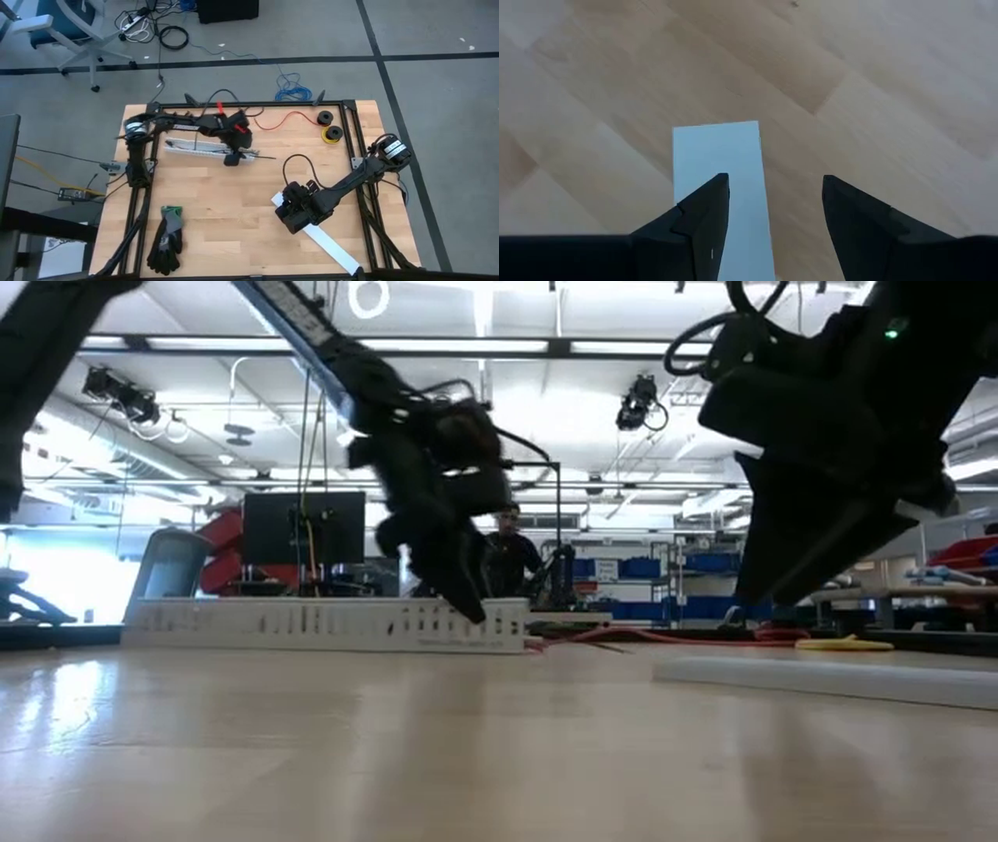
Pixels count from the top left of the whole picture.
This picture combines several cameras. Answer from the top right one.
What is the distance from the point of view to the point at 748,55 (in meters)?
0.172

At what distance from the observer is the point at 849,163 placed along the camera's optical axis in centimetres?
15.5

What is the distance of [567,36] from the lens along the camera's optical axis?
17.5 centimetres

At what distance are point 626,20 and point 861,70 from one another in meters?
0.167

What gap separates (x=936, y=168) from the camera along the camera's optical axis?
0.153m

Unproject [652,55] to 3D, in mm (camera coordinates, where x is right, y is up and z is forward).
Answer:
(-68, 58, 173)

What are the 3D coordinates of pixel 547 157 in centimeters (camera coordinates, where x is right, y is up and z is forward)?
(-12.8, -1.0, 15.7)

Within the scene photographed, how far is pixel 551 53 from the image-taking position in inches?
6.79

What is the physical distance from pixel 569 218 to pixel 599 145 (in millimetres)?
46

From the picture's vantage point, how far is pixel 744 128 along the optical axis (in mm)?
160

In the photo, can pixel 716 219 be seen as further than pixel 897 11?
No

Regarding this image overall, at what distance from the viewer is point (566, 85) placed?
0.168 meters

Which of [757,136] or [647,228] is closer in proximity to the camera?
[647,228]

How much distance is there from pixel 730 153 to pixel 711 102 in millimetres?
36

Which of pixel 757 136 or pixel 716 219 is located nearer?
pixel 716 219

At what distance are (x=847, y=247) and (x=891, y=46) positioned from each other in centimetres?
15.0

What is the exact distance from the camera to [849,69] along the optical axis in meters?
0.169
